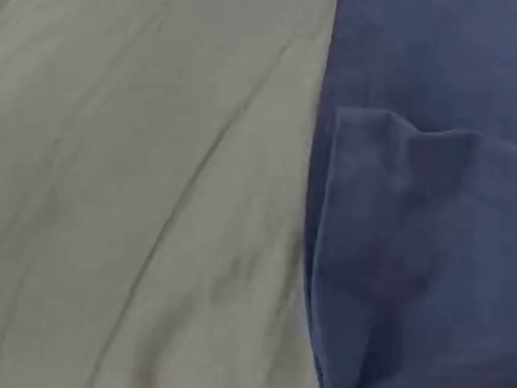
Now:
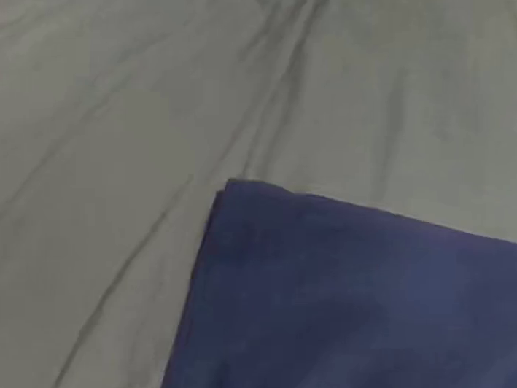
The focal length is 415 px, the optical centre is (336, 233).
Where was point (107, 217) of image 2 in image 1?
[194, 94]
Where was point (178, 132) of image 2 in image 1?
[267, 3]
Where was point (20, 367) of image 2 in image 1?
[94, 273]
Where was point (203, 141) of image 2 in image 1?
[298, 7]
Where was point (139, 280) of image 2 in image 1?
[237, 152]
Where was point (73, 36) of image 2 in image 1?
out of view
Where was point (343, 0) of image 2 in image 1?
out of view
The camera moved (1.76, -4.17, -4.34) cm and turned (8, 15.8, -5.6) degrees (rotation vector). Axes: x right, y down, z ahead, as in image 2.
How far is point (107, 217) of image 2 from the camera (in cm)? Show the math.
In image 1: (194, 94)
Lens distortion: too large to triangulate
Depth by eye ≈ 21.0 cm
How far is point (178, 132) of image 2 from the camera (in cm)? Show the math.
In image 1: (267, 3)
Lens distortion: too large to triangulate
Depth by eye ≈ 25.5 cm
